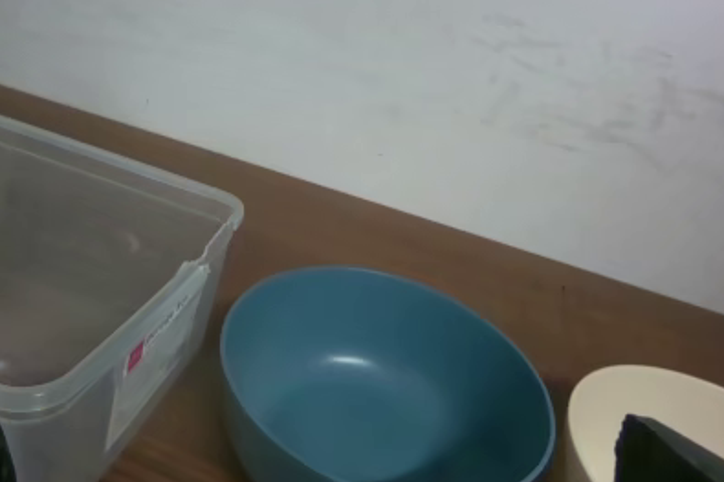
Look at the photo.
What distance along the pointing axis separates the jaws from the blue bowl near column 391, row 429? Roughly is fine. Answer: Approximately 8 in.
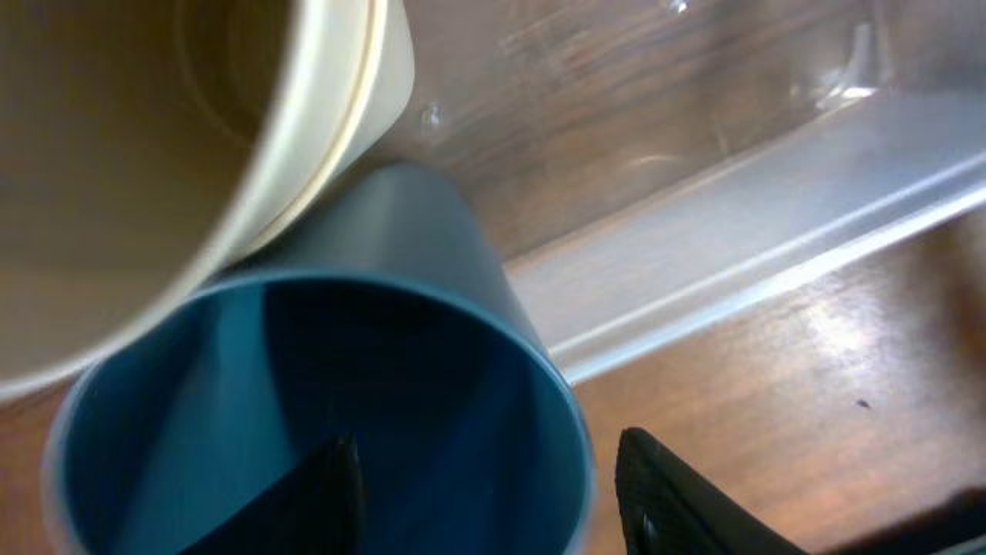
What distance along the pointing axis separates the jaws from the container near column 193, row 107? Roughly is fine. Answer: Approximately 4 in.
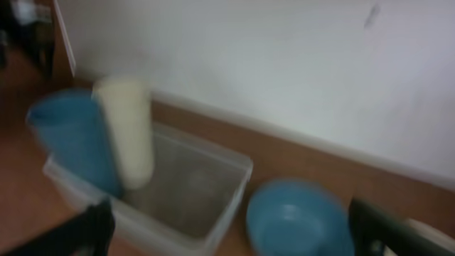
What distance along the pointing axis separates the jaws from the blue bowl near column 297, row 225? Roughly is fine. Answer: Approximately 9 in.
